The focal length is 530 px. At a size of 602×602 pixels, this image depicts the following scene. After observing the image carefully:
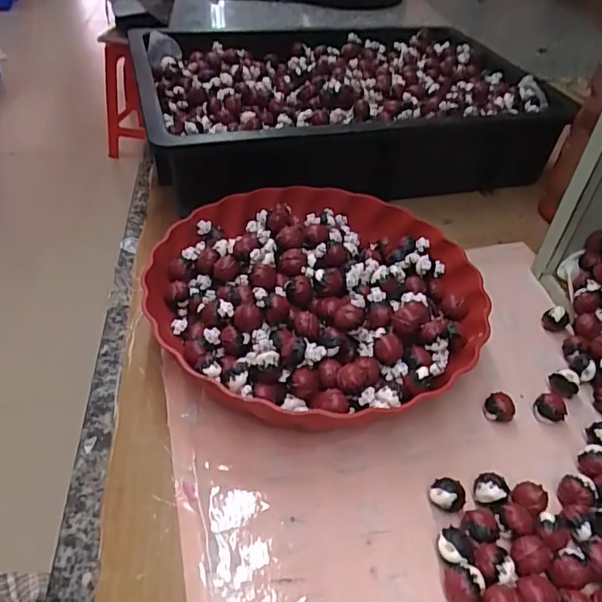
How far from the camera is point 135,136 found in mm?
2317

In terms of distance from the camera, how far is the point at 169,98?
0.587 meters

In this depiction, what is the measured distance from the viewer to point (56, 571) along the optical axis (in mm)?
281

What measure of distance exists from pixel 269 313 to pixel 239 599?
169 millimetres

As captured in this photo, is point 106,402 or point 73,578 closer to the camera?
point 73,578

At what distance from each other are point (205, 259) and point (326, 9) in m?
1.272

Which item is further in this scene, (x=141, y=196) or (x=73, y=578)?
(x=141, y=196)

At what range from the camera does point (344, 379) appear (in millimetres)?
325

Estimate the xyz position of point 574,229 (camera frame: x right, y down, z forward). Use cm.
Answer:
(23.4, -6.1, 45.2)

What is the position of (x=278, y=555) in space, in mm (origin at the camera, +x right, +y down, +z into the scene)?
(-12, 138, 286)

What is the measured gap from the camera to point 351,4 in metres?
1.442

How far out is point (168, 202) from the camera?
566 millimetres

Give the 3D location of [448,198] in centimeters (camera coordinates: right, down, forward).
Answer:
(16.7, -11.7, 59.9)

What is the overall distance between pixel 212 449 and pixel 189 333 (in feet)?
0.284

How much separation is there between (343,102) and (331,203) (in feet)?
0.624

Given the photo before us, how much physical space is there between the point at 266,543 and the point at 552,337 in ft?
0.952

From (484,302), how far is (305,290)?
131mm

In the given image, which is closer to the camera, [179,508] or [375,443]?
[179,508]

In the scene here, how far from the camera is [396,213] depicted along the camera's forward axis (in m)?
0.469

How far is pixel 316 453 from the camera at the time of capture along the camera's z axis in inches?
13.13

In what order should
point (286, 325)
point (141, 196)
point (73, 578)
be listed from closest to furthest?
point (73, 578) → point (286, 325) → point (141, 196)

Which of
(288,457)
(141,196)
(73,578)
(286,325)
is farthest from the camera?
(141,196)

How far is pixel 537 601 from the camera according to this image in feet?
0.859
